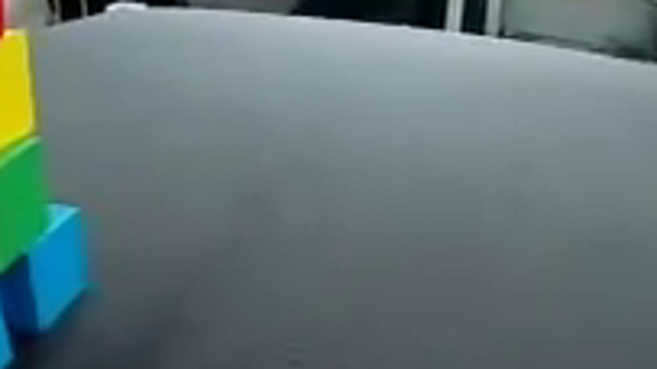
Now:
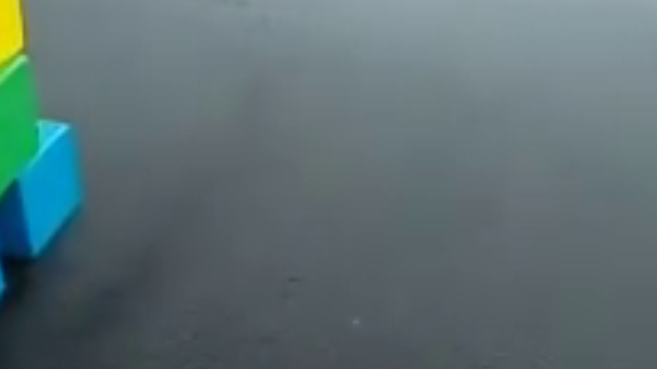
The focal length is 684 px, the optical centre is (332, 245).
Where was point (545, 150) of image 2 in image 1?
[537, 232]
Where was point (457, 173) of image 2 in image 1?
[451, 255]
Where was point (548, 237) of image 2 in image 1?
[541, 308]
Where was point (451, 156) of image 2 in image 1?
[445, 241]
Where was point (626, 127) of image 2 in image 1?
[617, 207]
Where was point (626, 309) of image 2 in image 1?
[620, 367]
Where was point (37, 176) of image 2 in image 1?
[45, 254]
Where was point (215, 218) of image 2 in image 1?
[216, 300]
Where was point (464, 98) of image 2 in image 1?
[458, 190]
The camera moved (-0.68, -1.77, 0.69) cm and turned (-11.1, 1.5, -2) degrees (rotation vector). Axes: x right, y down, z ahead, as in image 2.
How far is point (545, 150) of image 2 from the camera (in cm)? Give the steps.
In image 1: (537, 232)
Lens distortion: too large to triangulate
Estimated depth: about 26.9 cm
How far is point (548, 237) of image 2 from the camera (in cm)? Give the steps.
In image 1: (541, 308)
Lens distortion: too large to triangulate
Estimated depth: about 22.2 cm
